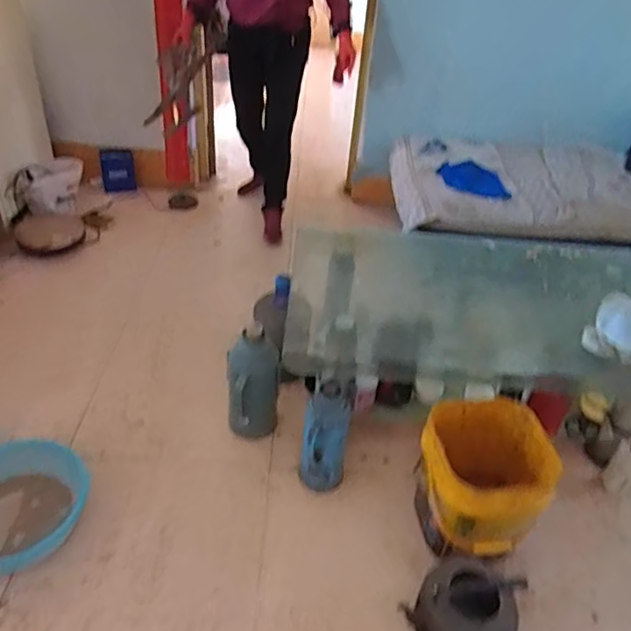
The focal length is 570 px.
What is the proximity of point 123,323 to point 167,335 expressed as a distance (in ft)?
0.608

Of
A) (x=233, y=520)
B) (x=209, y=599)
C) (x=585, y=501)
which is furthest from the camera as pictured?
(x=585, y=501)

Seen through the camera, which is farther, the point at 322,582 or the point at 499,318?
the point at 499,318

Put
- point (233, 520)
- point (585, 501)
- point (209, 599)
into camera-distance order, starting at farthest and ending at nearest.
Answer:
point (585, 501) → point (233, 520) → point (209, 599)

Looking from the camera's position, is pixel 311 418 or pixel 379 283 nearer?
pixel 311 418

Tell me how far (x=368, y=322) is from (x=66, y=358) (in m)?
1.151

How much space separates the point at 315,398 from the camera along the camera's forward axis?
1.564 metres

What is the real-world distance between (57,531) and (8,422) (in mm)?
520

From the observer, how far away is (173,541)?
1.535 meters

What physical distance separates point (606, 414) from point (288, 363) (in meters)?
1.024

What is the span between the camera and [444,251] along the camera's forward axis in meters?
2.038

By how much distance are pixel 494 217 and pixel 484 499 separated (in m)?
1.472

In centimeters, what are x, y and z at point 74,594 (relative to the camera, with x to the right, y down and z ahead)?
(-59.0, 68.2, 138.5)

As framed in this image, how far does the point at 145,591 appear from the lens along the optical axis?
1413 mm

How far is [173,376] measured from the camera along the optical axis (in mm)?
2076

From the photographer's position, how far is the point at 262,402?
1804 millimetres

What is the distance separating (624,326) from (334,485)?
95.1 cm

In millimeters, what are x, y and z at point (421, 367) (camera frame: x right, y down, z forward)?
(310, 153, 1663)

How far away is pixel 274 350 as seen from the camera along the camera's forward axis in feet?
5.625

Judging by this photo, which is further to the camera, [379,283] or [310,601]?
[379,283]

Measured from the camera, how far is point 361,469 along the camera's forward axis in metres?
1.823

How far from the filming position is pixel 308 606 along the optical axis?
1435mm

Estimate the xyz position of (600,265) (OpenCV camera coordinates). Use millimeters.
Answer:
(1014, -179, 2015)
